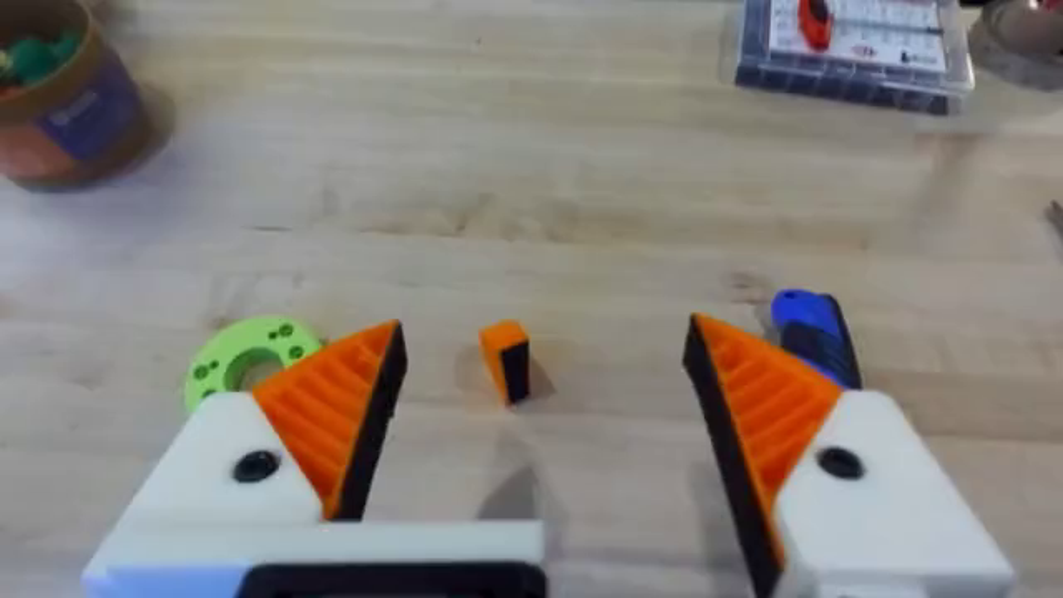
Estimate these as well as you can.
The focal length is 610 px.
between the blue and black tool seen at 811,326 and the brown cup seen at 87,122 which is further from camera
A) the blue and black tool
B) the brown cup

B

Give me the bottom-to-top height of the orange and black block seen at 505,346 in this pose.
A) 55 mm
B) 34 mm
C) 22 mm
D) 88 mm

D

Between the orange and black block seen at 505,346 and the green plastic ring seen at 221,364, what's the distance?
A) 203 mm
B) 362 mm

A

